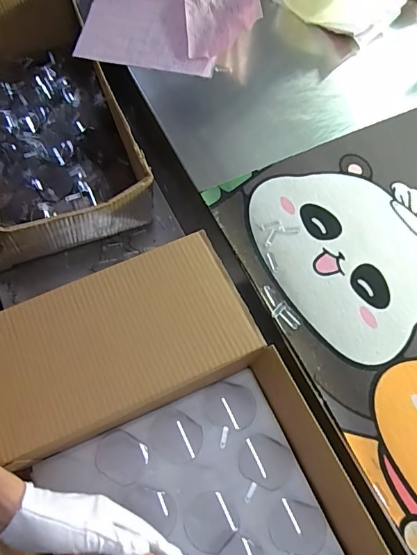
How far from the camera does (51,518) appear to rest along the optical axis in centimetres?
34.3

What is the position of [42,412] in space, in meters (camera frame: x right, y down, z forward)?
(-0.173, 0.141, 0.419)

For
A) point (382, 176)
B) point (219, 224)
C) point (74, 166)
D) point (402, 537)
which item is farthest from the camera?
point (74, 166)

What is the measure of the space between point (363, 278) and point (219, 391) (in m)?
0.224

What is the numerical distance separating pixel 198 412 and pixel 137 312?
16.4 cm

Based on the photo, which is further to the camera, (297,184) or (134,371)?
(297,184)

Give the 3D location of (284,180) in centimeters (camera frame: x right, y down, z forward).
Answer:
(9.6, -12.4, 56.4)

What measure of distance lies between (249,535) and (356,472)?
0.504 feet

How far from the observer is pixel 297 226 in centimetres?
53.8

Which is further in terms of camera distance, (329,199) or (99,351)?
(329,199)

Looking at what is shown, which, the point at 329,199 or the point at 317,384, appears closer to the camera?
the point at 317,384

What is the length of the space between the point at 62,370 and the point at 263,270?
25.7 cm

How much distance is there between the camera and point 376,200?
22.31 inches

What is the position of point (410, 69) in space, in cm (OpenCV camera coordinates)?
(34.3, -35.6, 78.0)

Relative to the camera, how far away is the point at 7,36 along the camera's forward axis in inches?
27.93

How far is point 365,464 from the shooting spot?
0.441 meters

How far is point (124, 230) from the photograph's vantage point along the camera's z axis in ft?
2.182

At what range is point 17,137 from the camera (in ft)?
2.153

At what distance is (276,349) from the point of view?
0.469m

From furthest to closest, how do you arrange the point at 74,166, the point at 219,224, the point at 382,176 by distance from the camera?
the point at 74,166
the point at 382,176
the point at 219,224

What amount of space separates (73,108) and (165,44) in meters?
0.179

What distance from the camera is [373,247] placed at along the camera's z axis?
21.12 inches

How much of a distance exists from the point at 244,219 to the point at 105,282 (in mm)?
189
